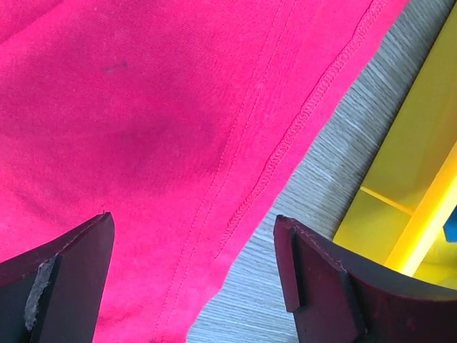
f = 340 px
The Euclidean distance from the gripper fingertips to the yellow bin at 425,165 is 14.1cm.
In the left-right direction, the pink-red cloth at 161,100 is displaced from the claw by 1.6cm left.
Looking down the gripper's axis, the fingertips are behind the pink-red cloth at 161,100 by 5.1cm.
